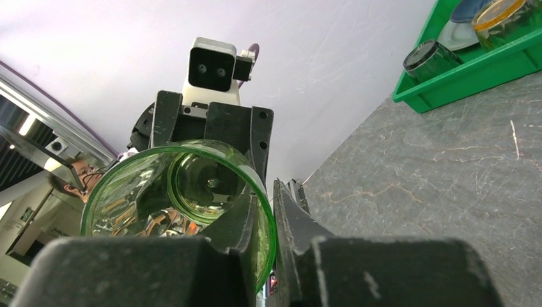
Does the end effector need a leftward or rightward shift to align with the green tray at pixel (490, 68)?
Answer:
From what I can see, right.
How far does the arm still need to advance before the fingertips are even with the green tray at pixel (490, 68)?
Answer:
Something like 25.6 cm.
